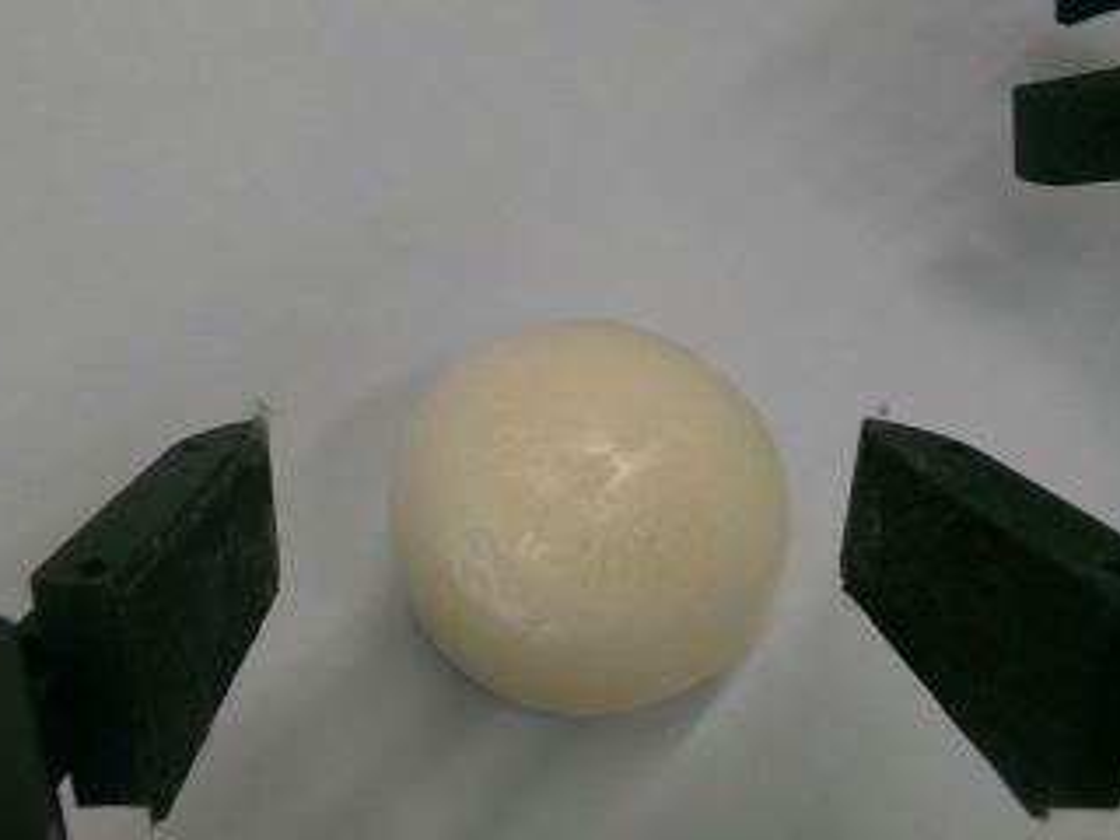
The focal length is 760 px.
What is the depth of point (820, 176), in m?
0.214
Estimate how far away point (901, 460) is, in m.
0.087
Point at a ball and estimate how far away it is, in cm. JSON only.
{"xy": [589, 516], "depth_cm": 11.5}
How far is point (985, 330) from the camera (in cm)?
18.8
